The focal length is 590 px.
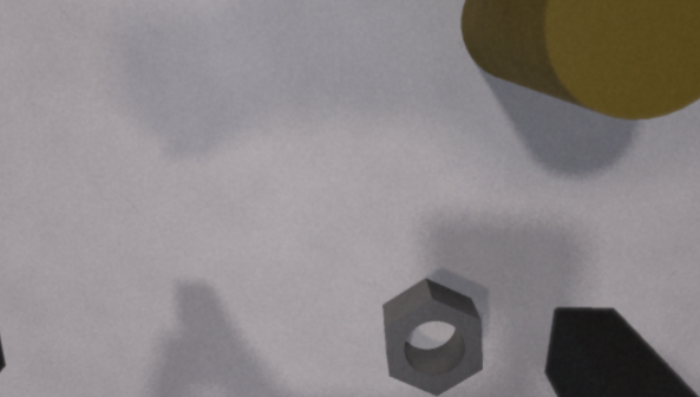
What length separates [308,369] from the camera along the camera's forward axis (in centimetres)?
17.7

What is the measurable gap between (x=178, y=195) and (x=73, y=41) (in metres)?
0.048

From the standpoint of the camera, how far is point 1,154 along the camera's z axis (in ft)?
0.517

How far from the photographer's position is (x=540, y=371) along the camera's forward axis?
0.178 m

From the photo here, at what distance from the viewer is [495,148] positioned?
159 millimetres

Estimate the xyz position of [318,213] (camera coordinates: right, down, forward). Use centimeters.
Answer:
(-0.9, 0.4, 16.3)

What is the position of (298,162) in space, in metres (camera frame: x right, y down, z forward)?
(-0.014, -0.010, 0.159)

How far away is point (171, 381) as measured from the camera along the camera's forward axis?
0.584ft

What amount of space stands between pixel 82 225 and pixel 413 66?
101mm

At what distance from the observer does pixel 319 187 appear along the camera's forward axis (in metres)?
0.161

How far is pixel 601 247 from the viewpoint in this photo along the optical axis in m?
0.167

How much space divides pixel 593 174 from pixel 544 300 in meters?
0.039

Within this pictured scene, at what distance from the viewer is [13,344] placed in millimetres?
174
